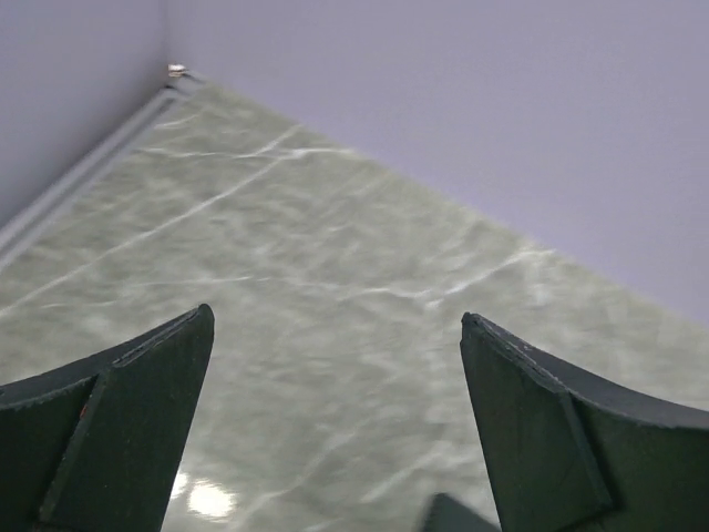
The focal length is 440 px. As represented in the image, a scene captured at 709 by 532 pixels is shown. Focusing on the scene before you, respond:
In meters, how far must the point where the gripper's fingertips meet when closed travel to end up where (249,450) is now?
0.198

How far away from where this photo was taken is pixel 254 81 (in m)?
0.482

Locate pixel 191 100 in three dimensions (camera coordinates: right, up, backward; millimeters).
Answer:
(-175, 182, -466)

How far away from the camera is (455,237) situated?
479 mm

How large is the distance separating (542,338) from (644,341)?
14.4cm

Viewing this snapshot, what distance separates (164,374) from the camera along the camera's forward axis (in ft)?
0.366

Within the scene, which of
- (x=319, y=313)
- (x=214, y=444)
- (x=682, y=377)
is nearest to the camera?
(x=214, y=444)

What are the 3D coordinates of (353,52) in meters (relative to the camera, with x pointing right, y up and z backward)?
(0.001, 0.212, -0.424)

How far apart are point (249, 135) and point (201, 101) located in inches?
2.69

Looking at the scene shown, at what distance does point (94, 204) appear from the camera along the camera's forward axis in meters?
0.365

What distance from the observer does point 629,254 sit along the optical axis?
495 millimetres

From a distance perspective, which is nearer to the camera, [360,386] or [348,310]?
[360,386]

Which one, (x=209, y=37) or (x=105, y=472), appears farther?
(x=209, y=37)

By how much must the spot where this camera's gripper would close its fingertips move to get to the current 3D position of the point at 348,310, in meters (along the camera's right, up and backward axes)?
(0.002, -0.020, -0.237)

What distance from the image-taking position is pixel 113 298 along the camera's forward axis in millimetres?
328

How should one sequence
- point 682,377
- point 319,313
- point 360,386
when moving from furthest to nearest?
point 682,377 > point 319,313 > point 360,386

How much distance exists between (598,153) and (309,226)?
0.958ft

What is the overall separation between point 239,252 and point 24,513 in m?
0.323

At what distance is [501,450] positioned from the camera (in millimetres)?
109

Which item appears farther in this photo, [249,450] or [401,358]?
[401,358]

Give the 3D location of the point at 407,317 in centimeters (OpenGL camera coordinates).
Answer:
(5.0, -4.5, -40.3)

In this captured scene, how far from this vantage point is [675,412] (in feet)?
0.225

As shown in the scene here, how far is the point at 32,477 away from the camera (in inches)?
2.64

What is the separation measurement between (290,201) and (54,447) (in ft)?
1.230

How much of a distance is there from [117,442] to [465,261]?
0.414 metres

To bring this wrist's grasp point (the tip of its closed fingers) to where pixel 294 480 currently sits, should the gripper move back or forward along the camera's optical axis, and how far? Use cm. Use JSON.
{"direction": "forward", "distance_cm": 15.1}

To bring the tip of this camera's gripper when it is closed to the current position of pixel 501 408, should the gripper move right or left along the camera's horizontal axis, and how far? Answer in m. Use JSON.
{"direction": "right", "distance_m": 0.044}
